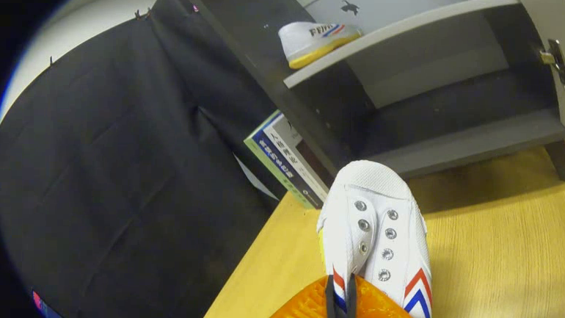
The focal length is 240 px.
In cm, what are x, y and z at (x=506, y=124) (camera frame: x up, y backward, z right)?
(6.6, -21.6, 29.2)

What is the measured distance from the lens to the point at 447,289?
202 millimetres

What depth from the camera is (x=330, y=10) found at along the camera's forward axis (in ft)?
1.394

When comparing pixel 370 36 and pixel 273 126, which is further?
pixel 273 126

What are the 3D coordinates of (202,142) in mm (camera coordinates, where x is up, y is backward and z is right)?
(83, -940, -329)

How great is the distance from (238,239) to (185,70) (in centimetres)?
82.5

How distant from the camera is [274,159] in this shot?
51.3 centimetres

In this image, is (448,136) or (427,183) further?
(427,183)

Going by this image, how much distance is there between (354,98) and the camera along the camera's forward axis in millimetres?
453

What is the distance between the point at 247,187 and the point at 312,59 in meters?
0.760

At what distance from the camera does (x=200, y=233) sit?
86.7 cm

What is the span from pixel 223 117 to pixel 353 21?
662 millimetres

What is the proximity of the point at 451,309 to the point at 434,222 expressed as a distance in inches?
6.54

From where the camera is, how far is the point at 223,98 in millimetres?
907

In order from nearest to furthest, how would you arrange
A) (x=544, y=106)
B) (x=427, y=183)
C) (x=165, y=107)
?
(x=544, y=106) < (x=427, y=183) < (x=165, y=107)

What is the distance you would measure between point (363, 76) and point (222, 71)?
0.573m

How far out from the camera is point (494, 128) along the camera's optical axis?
0.757 ft

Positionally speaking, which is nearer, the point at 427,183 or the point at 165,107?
the point at 427,183

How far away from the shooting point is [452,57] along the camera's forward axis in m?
0.360

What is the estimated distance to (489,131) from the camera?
23.5 cm

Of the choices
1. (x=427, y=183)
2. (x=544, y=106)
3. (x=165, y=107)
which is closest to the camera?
(x=544, y=106)

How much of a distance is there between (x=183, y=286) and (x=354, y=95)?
3.160 ft

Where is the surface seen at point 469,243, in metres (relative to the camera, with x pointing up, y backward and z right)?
(-0.128, -0.229, 0.244)
